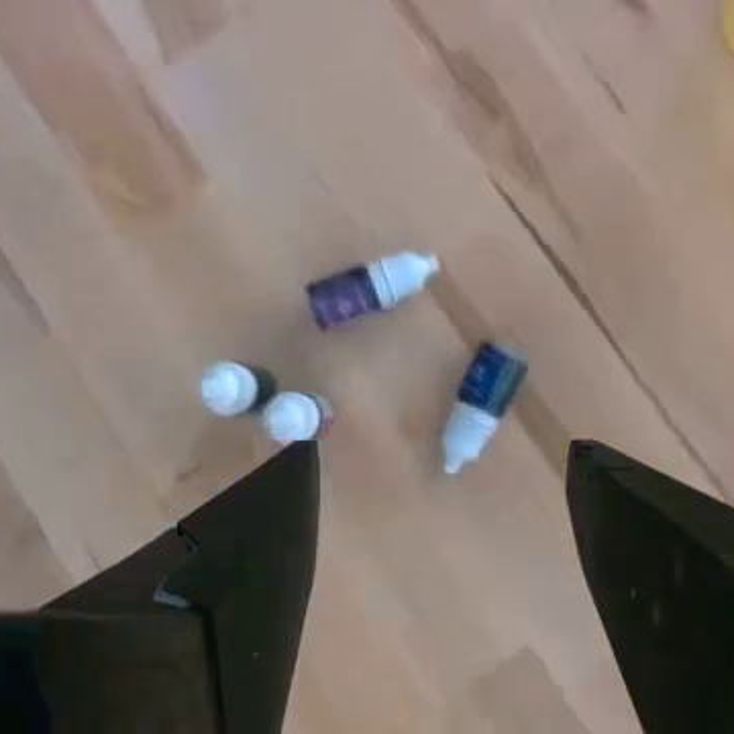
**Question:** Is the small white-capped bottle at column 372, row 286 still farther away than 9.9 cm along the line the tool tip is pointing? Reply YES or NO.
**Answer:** YES

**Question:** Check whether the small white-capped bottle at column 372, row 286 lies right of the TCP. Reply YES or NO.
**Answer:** NO

